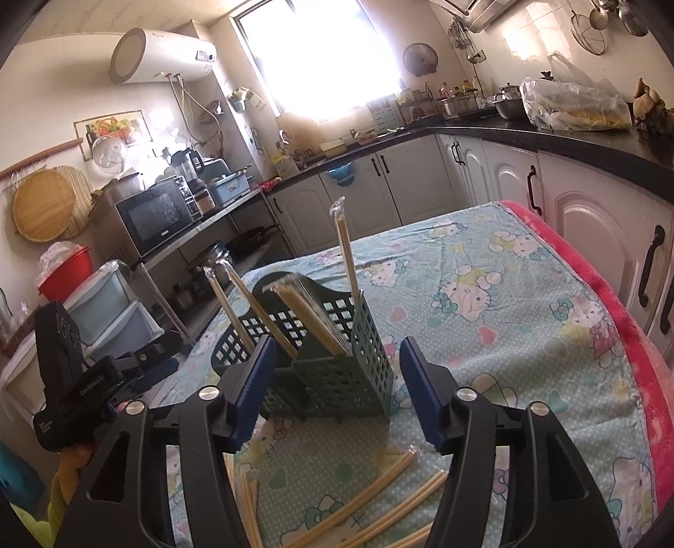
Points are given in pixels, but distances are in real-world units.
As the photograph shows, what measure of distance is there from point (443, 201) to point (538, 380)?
1664 mm

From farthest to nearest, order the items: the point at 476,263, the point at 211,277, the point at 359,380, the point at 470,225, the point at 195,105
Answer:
1. the point at 195,105
2. the point at 470,225
3. the point at 476,263
4. the point at 211,277
5. the point at 359,380

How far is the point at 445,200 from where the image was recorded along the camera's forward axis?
5.419 feet

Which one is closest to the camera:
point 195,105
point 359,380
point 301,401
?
point 359,380

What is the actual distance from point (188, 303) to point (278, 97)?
194.9cm

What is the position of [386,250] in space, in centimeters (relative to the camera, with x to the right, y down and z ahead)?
(10.9, -5.3, 58.1)

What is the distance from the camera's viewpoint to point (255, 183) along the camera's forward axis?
1897mm

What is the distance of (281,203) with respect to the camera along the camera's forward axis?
6.114 feet

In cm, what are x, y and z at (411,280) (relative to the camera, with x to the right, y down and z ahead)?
(12.8, 1.2, 44.4)

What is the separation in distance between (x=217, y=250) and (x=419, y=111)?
175.2cm

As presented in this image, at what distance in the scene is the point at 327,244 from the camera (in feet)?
6.538

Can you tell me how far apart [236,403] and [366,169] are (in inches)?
68.43

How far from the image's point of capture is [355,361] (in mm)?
205

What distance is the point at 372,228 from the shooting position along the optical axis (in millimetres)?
1858

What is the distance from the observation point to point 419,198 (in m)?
1.679

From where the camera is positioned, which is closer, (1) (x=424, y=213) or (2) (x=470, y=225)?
(2) (x=470, y=225)

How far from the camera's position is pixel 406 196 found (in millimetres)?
1687

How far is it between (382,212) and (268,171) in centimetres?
108.5

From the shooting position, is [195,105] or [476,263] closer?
[476,263]

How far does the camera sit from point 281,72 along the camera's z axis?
1.887 meters

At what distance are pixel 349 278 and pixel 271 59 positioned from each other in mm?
2628

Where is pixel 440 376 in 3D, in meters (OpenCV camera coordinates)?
(0.038, 0.038, 0.087)

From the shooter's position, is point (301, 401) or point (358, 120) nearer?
point (301, 401)
